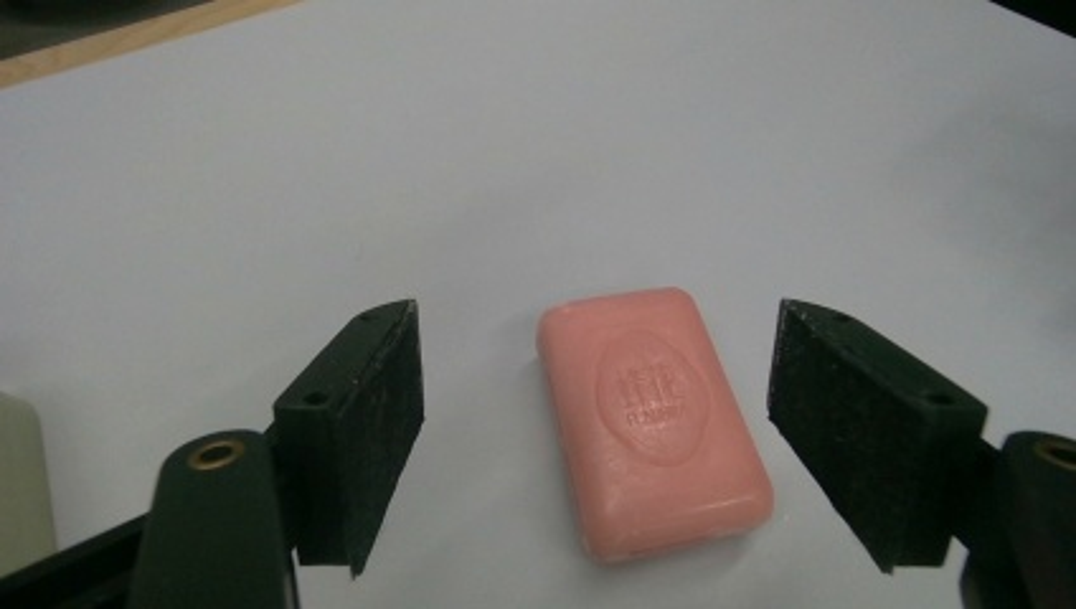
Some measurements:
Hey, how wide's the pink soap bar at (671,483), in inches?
2.0 inches

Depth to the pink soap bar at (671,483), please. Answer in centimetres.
14.7 centimetres

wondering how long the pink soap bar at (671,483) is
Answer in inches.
3.0 inches

